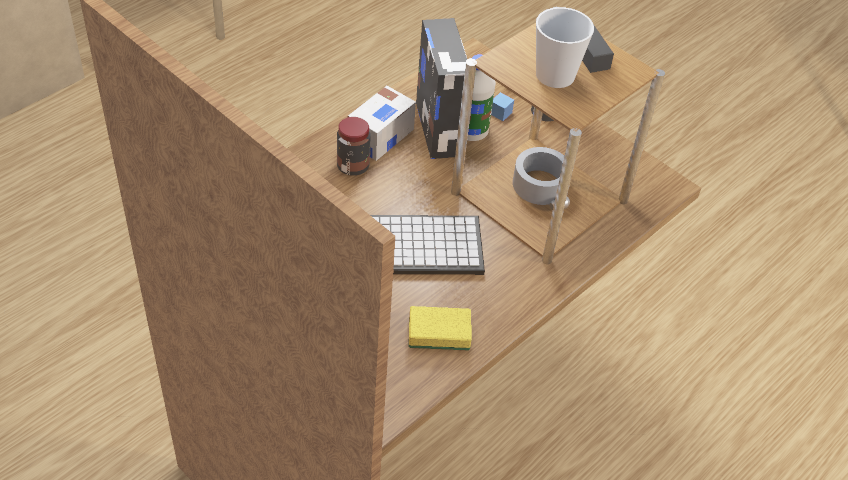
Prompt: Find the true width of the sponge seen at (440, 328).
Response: The sponge seen at (440, 328) has a width of 0.07 m.

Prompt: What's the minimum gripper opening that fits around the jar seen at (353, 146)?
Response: The jar seen at (353, 146) is roughly 0.06 m across.

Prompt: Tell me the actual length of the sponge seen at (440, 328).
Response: In real life, the sponge seen at (440, 328) is about 0.10 m long.

